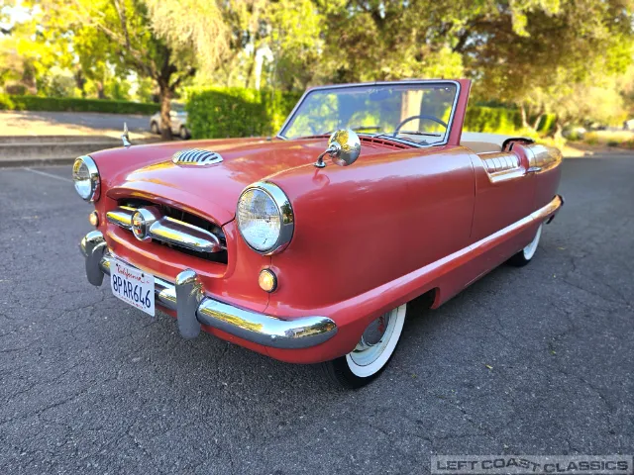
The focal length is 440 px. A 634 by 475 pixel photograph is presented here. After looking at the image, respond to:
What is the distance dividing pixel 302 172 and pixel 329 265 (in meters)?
0.38

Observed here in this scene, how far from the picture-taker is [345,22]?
30.1ft

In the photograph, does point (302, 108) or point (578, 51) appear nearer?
point (302, 108)

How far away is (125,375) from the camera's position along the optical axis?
2.23 m

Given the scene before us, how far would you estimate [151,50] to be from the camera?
13.2 meters

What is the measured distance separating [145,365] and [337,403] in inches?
40.8

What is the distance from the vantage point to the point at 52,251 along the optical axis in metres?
3.91

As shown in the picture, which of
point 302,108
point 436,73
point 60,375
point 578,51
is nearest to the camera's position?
point 60,375

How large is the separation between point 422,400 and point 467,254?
0.91 meters

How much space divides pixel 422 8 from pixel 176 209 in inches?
328

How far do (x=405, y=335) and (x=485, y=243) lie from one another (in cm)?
78

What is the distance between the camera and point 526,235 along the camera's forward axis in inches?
141

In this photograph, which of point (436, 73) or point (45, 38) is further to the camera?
point (45, 38)

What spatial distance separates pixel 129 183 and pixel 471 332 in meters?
2.21

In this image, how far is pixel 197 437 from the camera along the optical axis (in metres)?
1.83

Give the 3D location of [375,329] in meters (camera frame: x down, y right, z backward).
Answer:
(0.46, 0.30, -2.23)

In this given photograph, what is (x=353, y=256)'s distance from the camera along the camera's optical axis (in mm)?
1820

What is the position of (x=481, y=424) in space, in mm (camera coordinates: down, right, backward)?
(839, 741, -1981)

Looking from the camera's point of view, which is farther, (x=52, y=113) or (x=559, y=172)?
(x=52, y=113)

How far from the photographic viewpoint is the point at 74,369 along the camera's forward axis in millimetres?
2254

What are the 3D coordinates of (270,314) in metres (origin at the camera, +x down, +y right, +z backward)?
(0.30, -0.18, -1.72)

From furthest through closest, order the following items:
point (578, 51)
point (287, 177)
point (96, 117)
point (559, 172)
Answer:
point (96, 117) > point (578, 51) > point (559, 172) > point (287, 177)

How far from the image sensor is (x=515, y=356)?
256cm
